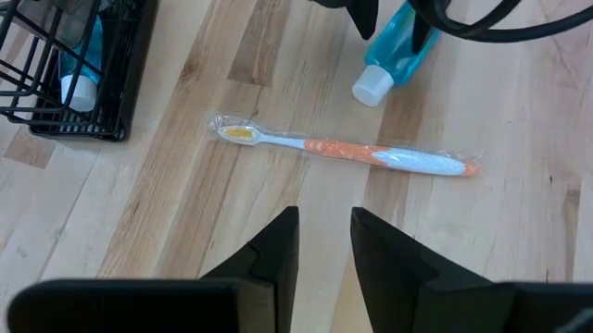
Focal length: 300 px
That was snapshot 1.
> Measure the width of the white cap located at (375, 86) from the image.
about 2.3 centimetres
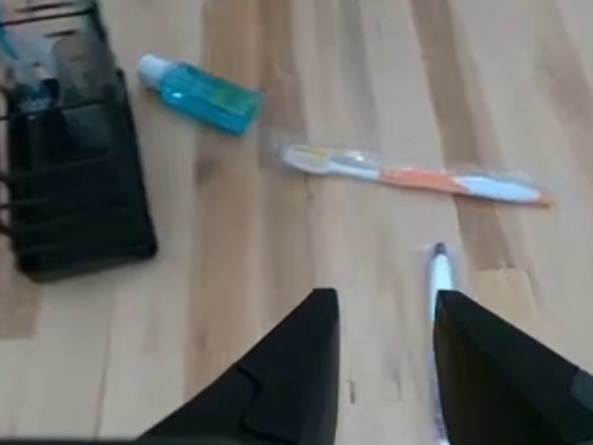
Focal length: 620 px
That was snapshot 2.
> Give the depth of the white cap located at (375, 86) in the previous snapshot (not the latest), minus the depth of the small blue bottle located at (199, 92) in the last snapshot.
-22.6 centimetres
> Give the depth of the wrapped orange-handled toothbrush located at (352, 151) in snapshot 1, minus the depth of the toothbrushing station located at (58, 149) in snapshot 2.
-19.3 centimetres
